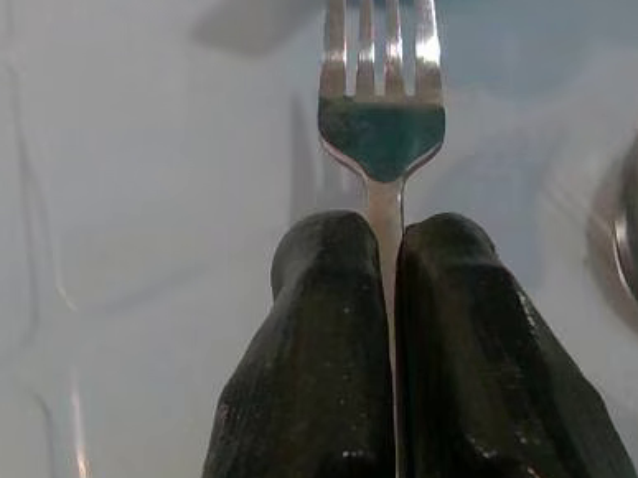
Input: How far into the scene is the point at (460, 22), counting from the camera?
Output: About 190 mm
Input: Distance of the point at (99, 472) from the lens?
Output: About 108 mm
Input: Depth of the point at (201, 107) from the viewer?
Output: About 169 mm
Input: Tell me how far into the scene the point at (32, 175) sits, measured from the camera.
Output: About 156 mm
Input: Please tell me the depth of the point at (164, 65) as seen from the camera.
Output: About 183 mm
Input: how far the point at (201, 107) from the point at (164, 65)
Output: About 24 mm
